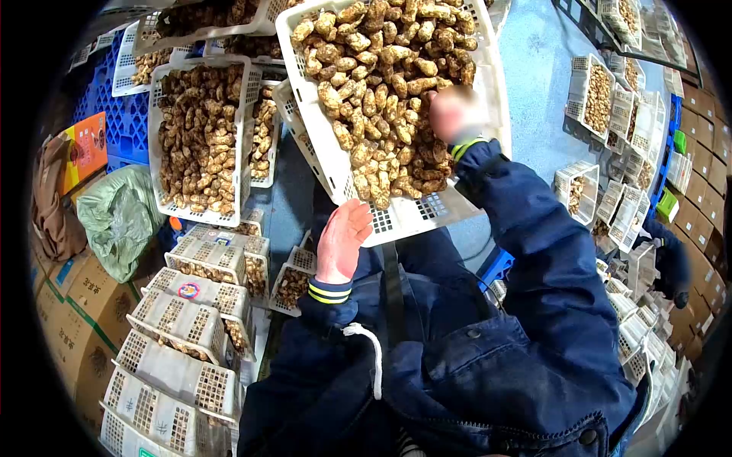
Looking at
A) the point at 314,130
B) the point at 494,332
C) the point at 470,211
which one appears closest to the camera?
the point at 494,332

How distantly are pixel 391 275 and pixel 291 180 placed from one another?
2.565 ft

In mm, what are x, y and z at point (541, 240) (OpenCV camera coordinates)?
(215, 16, 266)

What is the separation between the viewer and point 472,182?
0.367 meters

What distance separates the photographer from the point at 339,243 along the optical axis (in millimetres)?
360

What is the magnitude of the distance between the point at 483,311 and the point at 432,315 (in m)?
0.098

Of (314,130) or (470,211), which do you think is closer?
(314,130)

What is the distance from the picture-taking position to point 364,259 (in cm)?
61.2

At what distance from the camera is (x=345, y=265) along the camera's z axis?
0.374 metres

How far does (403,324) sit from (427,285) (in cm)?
11.1

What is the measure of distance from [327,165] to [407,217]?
0.670ft

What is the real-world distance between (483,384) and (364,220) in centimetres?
31.8

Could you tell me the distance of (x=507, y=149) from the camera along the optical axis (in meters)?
0.392

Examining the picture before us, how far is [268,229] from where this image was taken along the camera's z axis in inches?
44.40

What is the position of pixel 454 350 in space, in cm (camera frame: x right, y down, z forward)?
(7.2, 12.3, 20.6)

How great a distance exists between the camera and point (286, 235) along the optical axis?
1.159 metres

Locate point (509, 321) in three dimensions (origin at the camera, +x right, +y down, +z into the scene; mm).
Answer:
(142, 104, 220)

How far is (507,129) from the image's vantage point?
37.7 centimetres

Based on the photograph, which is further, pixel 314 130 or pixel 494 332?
pixel 314 130

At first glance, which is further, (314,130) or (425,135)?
(425,135)

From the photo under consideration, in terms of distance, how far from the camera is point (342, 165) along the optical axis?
0.465 meters

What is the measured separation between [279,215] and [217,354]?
29.92 inches

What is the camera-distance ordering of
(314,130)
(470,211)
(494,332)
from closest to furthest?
1. (494,332)
2. (314,130)
3. (470,211)
